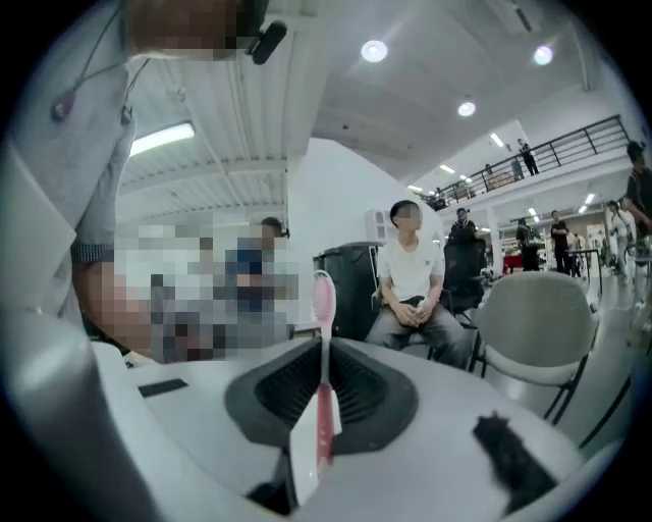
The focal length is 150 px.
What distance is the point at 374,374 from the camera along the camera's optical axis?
0.212ft

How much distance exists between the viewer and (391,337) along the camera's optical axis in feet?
1.971

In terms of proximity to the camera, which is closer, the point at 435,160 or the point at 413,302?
the point at 413,302

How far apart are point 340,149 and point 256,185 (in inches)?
75.73

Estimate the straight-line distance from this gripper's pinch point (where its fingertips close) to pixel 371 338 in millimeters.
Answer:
609

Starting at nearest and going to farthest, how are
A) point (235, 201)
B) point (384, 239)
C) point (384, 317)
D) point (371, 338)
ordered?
point (371, 338), point (384, 317), point (384, 239), point (235, 201)

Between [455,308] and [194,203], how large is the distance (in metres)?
4.854

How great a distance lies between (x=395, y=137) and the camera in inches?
178.63

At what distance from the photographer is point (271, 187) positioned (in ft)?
9.351

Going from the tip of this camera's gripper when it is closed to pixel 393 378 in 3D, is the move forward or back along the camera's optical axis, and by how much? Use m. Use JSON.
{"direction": "back", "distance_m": 0.046}

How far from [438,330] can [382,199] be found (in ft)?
10.120

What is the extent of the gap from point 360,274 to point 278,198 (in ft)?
9.578

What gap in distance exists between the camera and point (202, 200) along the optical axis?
2.740m

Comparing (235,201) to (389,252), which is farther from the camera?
(235,201)

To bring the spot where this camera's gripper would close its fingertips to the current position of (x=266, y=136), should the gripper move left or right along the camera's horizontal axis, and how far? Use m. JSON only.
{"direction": "left", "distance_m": 0.776}

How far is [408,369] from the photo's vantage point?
0.211 ft

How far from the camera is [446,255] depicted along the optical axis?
1.537 metres

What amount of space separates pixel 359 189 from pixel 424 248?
7.962 feet

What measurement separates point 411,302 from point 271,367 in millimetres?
931

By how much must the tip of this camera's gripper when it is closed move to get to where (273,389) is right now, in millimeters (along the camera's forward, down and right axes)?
(-45, 12, -20)

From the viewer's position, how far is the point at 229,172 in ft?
6.205

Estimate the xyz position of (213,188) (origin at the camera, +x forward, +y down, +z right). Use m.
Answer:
(2.431, -1.408, -2.220)

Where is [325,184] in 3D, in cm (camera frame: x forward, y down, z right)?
(269.8, -142.7, -3.2)

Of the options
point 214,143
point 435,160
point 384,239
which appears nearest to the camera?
point 214,143

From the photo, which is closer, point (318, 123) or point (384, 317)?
point (384, 317)

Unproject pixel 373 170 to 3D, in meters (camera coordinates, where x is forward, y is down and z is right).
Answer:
(3.073, -2.000, 1.031)

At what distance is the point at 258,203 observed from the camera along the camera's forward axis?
11.349ft
